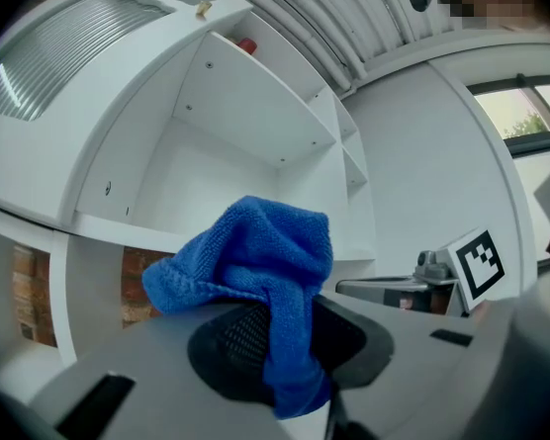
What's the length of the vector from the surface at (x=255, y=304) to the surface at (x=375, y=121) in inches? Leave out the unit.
53.7

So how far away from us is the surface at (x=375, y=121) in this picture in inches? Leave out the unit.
34.0

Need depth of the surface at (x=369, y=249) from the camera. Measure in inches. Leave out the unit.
19.8

